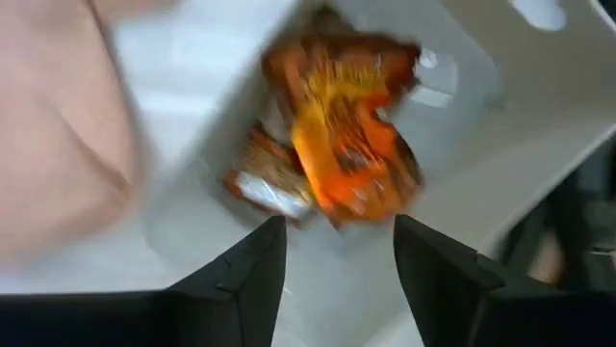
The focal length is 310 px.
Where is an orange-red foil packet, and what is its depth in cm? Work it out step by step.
Pixel: (341, 76)
Endpoints: (341, 35), (342, 222)
Span in the image = sqrt((342 - 341)**2 + (222 - 35)**2) = 187 px
True span ~ 10.1 cm
Depth = focal length * true span / span in the image = 310 * 10.1 / 187 = 16.7 cm
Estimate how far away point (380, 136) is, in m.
0.171
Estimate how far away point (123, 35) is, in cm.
18.8
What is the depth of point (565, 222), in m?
0.223
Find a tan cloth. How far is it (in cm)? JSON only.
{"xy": [69, 168], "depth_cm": 20.0}
